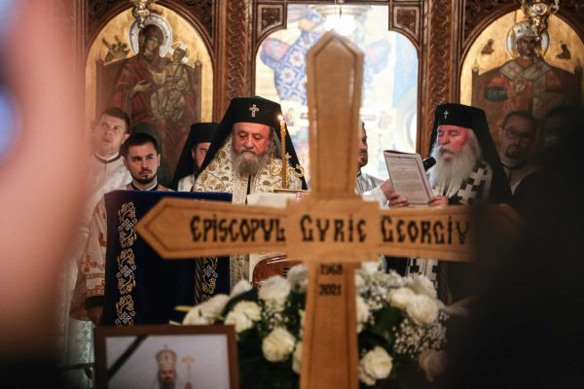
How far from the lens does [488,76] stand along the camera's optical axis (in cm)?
976

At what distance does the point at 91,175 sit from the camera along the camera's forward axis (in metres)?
9.06

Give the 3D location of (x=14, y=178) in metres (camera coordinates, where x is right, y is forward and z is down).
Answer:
(-0.28, 1.00, -0.02)

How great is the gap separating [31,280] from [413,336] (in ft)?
3.97

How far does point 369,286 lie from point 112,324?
171 centimetres

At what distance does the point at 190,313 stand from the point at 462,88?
794cm

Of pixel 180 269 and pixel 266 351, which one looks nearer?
pixel 266 351

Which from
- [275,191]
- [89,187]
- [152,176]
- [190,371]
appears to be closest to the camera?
[190,371]

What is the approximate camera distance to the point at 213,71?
973cm

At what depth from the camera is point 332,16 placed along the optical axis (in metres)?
9.65

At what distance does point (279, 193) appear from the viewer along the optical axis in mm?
4242

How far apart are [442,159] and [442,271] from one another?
1318 mm

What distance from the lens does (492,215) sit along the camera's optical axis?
1212 millimetres

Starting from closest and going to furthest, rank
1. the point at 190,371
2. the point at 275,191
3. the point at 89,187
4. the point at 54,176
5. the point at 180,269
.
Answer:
the point at 54,176 → the point at 190,371 → the point at 180,269 → the point at 275,191 → the point at 89,187

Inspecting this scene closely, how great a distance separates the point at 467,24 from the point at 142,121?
3.36 m

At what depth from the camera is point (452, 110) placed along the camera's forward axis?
20.7 ft

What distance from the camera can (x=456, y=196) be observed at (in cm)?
586

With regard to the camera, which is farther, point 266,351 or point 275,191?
point 275,191

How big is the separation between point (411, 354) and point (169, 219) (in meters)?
0.61

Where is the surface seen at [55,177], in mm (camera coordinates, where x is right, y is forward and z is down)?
(-283, 1181, -20)

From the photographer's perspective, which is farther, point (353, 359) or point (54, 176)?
point (353, 359)

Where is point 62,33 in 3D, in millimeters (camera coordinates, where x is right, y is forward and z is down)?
(-2063, 8867, -1450)

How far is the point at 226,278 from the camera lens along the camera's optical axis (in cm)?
377
